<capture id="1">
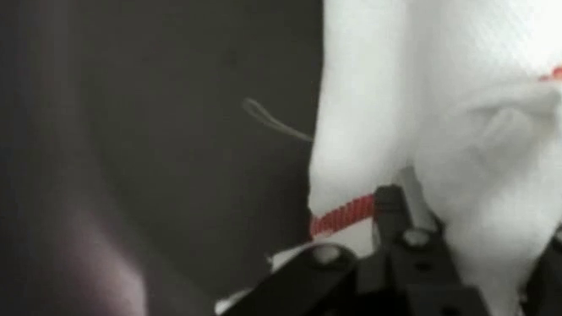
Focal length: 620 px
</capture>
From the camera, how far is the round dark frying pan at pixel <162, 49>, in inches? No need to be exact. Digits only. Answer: 7
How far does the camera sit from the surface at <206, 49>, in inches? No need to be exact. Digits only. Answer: 7
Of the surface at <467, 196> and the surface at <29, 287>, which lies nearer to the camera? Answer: surface at <467, 196>
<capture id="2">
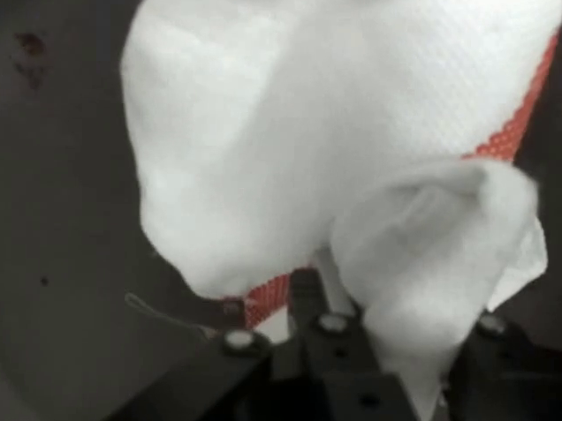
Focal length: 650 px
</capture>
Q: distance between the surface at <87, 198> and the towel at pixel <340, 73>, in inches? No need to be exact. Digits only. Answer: 4
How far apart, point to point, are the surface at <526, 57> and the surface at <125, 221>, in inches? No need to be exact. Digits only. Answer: 5
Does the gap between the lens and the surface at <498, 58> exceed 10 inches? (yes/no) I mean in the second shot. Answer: no
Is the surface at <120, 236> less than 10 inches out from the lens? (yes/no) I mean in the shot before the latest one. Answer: yes
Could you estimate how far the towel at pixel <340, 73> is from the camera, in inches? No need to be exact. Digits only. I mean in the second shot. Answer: 6
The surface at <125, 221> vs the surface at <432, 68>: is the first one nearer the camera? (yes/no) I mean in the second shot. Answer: no
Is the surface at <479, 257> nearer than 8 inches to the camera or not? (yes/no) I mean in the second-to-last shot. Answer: yes
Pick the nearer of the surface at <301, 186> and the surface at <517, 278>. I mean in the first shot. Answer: surface at <517, 278>
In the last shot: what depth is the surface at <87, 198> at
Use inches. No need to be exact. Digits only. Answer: 8
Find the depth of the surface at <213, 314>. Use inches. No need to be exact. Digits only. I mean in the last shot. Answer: 9
